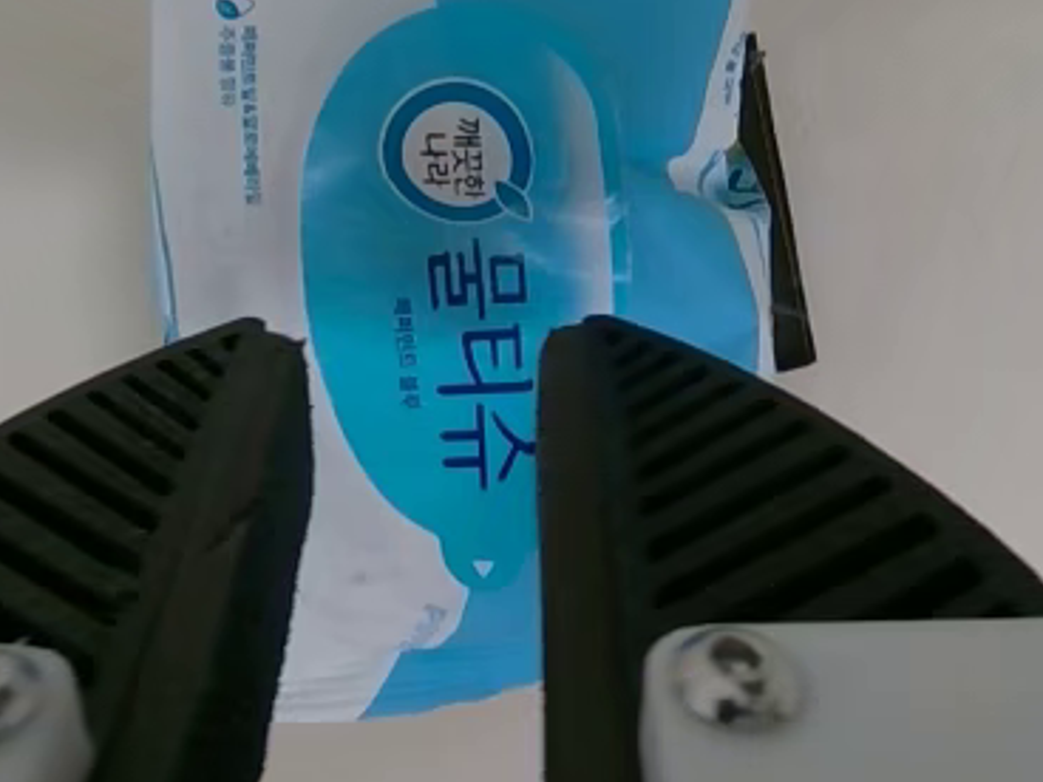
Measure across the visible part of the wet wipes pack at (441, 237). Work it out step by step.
Real size ~ 8.2 cm
Edges: (154, 244), (772, 229)
Apparent size = sqrt((772 - 154)**2 + (244 - 229)**2) = 618 px
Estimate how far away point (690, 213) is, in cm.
14.0
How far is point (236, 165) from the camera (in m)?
0.135
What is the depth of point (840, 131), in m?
0.187
